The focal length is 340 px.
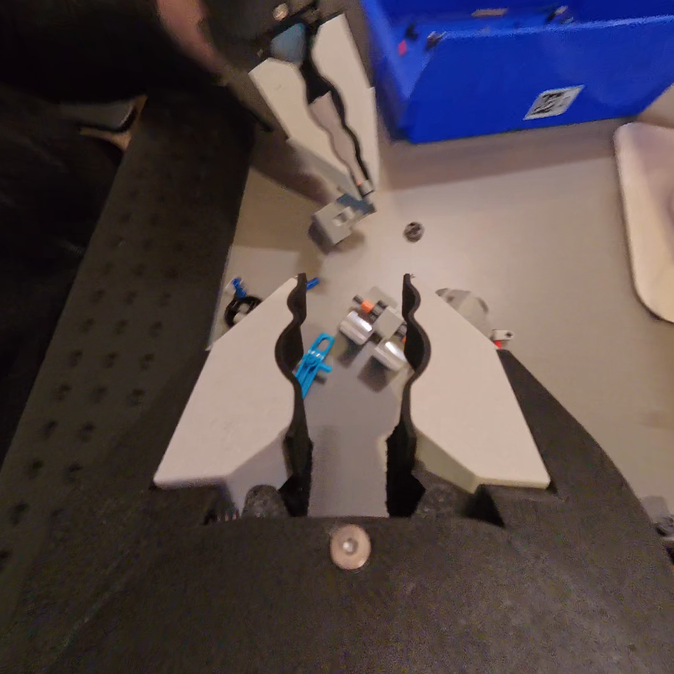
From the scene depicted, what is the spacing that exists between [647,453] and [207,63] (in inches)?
17.71

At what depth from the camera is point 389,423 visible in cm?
23.8

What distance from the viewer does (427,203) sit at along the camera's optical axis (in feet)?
0.96

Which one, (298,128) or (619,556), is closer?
(619,556)

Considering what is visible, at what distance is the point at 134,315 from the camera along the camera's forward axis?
23.5 centimetres

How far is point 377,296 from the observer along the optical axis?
0.861ft

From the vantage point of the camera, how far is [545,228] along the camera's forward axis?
28.8 centimetres

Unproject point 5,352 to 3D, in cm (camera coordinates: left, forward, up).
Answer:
(20.1, 22.0, -0.9)

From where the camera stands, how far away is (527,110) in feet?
0.97

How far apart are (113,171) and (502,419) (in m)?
0.37

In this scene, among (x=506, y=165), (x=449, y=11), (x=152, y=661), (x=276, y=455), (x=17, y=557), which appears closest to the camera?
(x=152, y=661)

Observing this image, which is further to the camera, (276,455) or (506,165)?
(506,165)

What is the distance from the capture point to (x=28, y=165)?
0.23 metres

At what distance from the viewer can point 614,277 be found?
275mm

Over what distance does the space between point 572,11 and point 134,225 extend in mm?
554

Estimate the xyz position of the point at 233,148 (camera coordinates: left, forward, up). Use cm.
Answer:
(8.7, 28.3, 16.1)

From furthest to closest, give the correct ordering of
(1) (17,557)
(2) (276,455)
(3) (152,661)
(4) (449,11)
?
(4) (449,11), (1) (17,557), (2) (276,455), (3) (152,661)

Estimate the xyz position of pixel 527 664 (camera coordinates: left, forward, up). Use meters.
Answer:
(-0.022, 0.041, -0.038)

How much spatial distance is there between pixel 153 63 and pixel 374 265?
9.95 inches

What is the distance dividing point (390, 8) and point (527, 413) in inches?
18.73

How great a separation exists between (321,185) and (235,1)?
5.36 inches

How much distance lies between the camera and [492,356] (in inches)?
3.52
